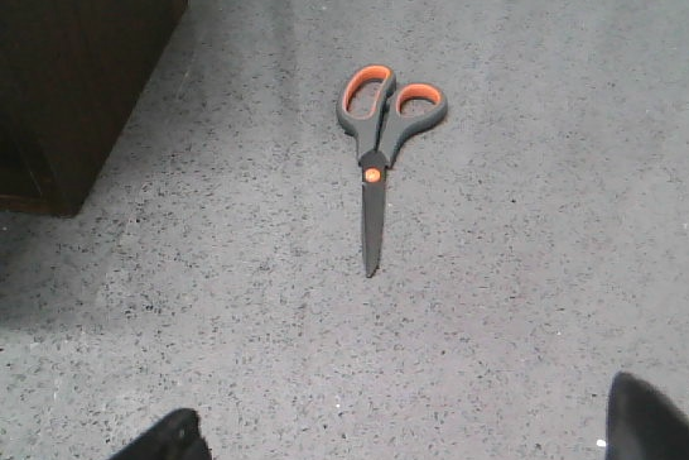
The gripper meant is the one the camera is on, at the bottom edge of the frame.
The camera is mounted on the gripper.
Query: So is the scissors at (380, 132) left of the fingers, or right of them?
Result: left
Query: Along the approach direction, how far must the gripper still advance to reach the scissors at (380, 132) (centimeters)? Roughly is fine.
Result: approximately 35 centimeters
